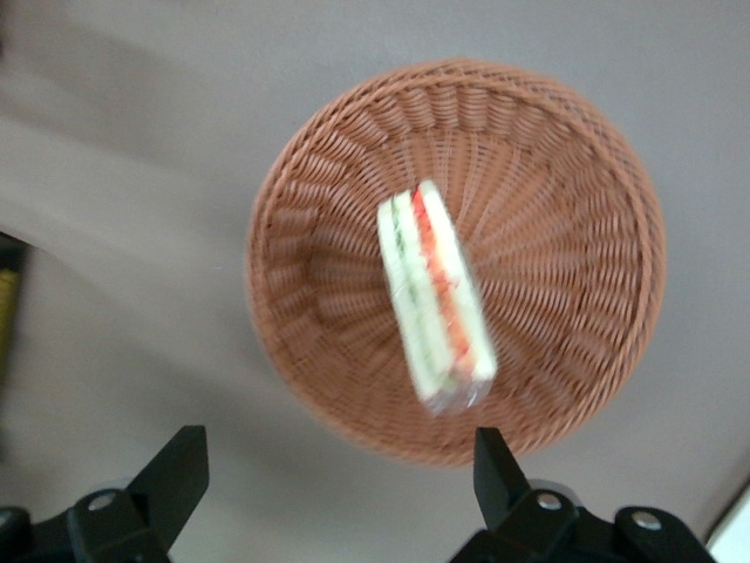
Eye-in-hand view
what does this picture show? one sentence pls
A wrist-camera view looking down at a wrapped sandwich in a round woven basket on a grey surface, with black gripper fingers at the bottom.

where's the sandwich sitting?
in the wicker basket

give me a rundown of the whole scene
A round reddish-brown wicker basket sits on a plain light grey surface, with a wrapped sandwich inside it. Two black gripper fingers come in from the bottom edge. Something dark with a yellow-green patch is cut off at the left edge, and a bit of a pale object with a dark edge shows at the bottom right.

how wide the round reddish-brown wicker basket located at x=563, y=176 is?
0.285 metres

